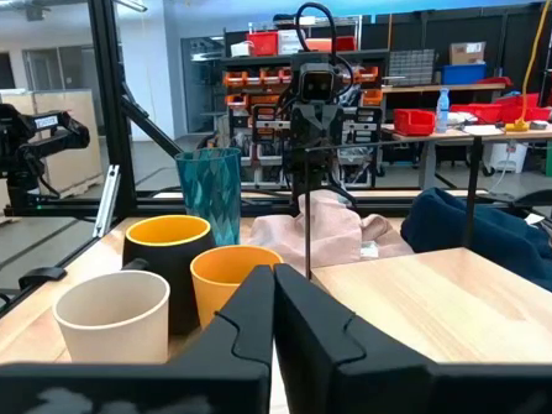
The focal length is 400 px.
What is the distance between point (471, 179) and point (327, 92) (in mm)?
229

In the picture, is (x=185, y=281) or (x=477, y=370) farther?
(x=185, y=281)

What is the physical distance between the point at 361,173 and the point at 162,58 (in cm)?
354.8

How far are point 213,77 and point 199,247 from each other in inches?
194.34

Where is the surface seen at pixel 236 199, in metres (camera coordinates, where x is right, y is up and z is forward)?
(-0.055, 0.010, 0.541)

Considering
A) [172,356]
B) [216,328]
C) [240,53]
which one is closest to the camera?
[216,328]

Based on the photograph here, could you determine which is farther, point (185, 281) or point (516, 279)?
point (516, 279)

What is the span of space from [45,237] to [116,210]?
2.693 meters

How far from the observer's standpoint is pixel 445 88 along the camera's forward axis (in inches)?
145.13

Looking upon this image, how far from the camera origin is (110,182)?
2.370ft

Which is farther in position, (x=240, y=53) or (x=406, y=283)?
(x=240, y=53)

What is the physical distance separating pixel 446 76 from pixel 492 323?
384.9 centimetres

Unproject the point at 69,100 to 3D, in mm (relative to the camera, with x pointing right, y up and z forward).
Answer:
(-1976, 1019, 3632)

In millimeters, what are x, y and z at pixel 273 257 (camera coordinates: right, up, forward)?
(-3, -44, 350)

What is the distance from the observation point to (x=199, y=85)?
4.992 meters

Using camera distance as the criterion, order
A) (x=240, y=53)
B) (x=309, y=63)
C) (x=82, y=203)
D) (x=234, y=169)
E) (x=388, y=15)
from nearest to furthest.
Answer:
(x=234, y=169)
(x=309, y=63)
(x=82, y=203)
(x=240, y=53)
(x=388, y=15)

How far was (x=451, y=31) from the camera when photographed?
12.669ft

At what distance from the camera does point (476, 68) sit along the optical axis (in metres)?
3.695

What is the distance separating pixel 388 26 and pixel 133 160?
384.4 centimetres

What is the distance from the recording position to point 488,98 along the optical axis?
3738 mm

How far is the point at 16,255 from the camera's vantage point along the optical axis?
266.5cm

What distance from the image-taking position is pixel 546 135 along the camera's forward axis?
84.38 inches

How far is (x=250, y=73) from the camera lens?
229.8 cm
